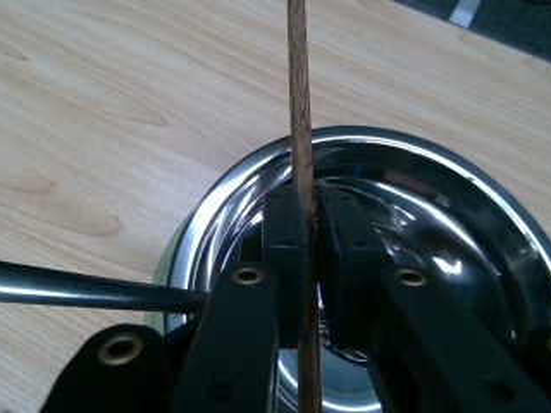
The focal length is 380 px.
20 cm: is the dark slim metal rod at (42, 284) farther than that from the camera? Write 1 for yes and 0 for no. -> 0
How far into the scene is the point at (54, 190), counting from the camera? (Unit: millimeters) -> Approximately 187 mm.
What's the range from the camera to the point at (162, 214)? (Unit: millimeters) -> 185 mm.
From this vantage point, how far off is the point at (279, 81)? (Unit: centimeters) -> 23.0 cm.
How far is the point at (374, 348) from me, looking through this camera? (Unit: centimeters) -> 7.6 cm.
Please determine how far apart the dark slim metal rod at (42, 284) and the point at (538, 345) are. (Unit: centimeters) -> approx 10.6 cm
